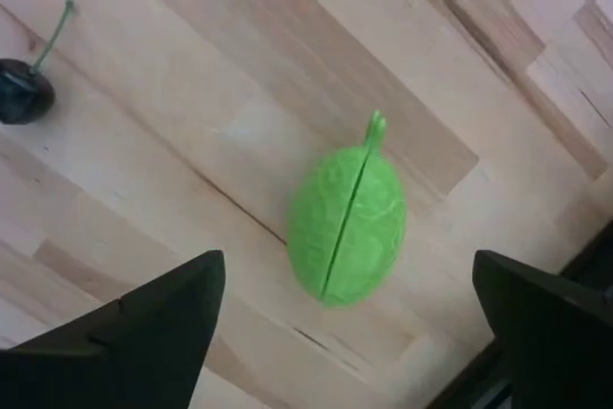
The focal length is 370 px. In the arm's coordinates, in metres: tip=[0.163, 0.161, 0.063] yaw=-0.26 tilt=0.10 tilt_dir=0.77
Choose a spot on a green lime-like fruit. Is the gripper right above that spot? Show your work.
Green lime-like fruit: at (347, 222)
Going straight down, the gripper lands at: (348, 228)
Gap right in the image ≈ -0.001 m
Gap up in the image ≈ 0.002 m
Image right, in the arm's axes = (cos(yaw), sin(yaw)) = (cos(-0.26), sin(-0.26)) = (0.966, -0.257)
Image up, in the arm's axes = (-sin(yaw), cos(yaw)) = (0.257, 0.966)
Move = gap right × image right + gap up × image up = -0.001 × (0.966, -0.257) + 0.002 × (0.257, 0.966) = (0.000, 0.002) m
Goal = tip + move = (0.163, 0.161) + (0.000, 0.002) = (0.163, 0.163) m
Distance to move = √(0.000² + 0.002²) = 0.002 m
Lined up (within 0.02 m)? 0.002 < 0.02, so yes
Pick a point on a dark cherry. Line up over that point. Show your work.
Dark cherry: at (15, 92)
Going straight down, the gripper lands at: (348, 228)
Gap right in the image ≈ -0.128 m
Gap up in the image ≈ 0.049 m
Image right, in the arm's axes = (cos(yaw), sin(yaw)) = (cos(-0.26), sin(-0.26)) = (0.966, -0.257)
Image up, in the arm's axes = (-sin(yaw), cos(yaw)) = (0.257, 0.966)
Move = gap right × image right + gap up × image up = -0.128 × (0.966, -0.257) + 0.049 × (0.257, 0.966) = (-0.111, 0.080) m
Goal = tip + move = (0.163, 0.161) + (-0.111, 0.080) = (0.052, 0.241) m
Distance to move = √((-0.111)² + 0.080²) = 0.137 m
Lined up to begin with (within 0.02 m)? 0.137 ≥ 0.02, so no
